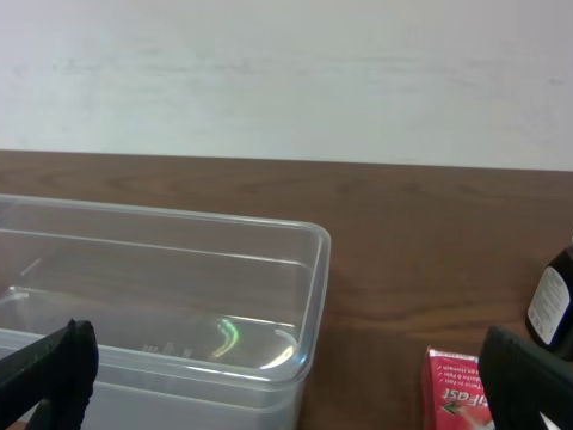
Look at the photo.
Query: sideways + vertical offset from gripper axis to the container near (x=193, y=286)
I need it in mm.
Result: left: 80 mm; down: 120 mm
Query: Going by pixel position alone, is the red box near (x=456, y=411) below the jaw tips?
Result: yes
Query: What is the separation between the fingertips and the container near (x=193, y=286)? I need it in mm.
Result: approximately 247 mm
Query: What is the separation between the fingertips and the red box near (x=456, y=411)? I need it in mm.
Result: approximately 179 mm
